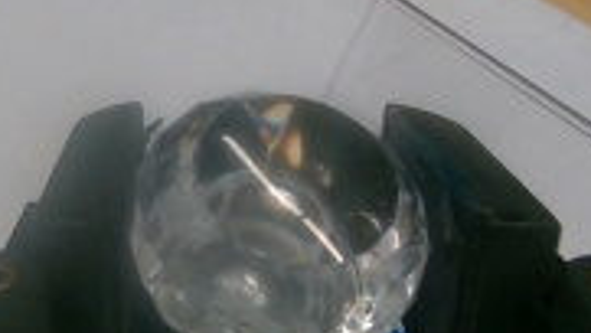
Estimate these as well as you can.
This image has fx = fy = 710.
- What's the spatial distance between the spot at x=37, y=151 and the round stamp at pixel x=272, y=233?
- Roughly 8.3 in in a straight line.
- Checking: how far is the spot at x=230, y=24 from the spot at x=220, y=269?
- roughly 10.8 in
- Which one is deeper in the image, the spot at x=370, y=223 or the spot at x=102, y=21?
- The spot at x=102, y=21 lies farther out.
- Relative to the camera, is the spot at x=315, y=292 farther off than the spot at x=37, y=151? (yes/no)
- no
